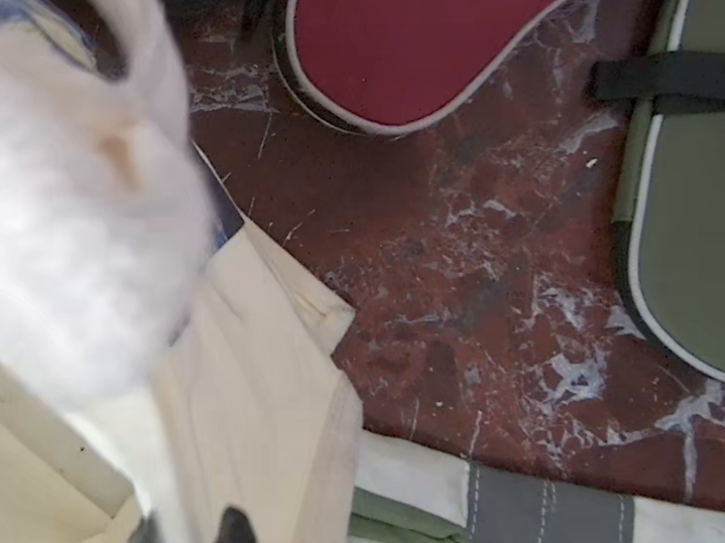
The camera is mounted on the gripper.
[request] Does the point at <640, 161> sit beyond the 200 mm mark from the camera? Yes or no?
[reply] yes
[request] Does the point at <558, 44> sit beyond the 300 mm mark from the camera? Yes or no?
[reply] yes
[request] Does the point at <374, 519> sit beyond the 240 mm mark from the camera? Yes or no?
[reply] yes
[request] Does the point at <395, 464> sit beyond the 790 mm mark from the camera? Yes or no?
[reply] no
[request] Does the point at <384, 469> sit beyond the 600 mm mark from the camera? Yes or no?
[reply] no
